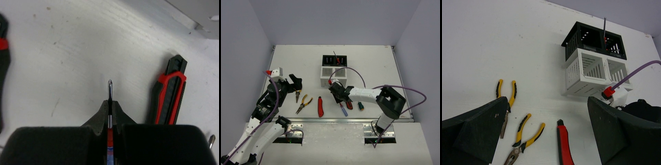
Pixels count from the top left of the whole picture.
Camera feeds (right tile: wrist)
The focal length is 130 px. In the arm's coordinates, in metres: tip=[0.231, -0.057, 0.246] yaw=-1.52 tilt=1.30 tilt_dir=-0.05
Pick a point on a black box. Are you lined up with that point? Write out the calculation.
Black box: pixel (579, 34)
Where the gripper would land if lowered straight down: (520, 123)
Offset right in the image ≈ 0.142 m
Offset up in the image ≈ 0.258 m
Image right, in the arm's axes = (cos(yaw), sin(yaw)) = (cos(-1.52), sin(-1.52)) = (0.051, -0.999)
Image up, in the arm's axes = (-sin(yaw), cos(yaw)) = (0.999, 0.051)
Move = offset right × image right + offset up × image up = 0.142 × (0.051, -0.999) + 0.258 × (0.999, 0.051) = (0.265, -0.129) m
Target = tip + move = (0.231, -0.057) + (0.265, -0.129) = (0.496, -0.186) m
Distance to move = √(0.265² + (-0.129)²) = 0.295 m
Lined up (within 0.02 m)? 0.295 ≥ 0.02, so no
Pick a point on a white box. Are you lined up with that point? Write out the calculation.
White box: pixel (579, 73)
Where the gripper would land if lowered straight down: (520, 123)
Offset right in the image ≈ 0.132 m
Offset up in the image ≈ 0.123 m
Image right, in the arm's axes = (cos(yaw), sin(yaw)) = (cos(-1.52), sin(-1.52)) = (0.051, -0.999)
Image up, in the arm's axes = (-sin(yaw), cos(yaw)) = (0.999, 0.051)
Move = offset right × image right + offset up × image up = 0.132 × (0.051, -0.999) + 0.123 × (0.999, 0.051) = (0.130, -0.126) m
Target = tip + move = (0.231, -0.057) + (0.130, -0.126) = (0.361, -0.183) m
Distance to move = √(0.130² + (-0.126)²) = 0.181 m
Lined up (within 0.02 m)? 0.181 ≥ 0.02, so no
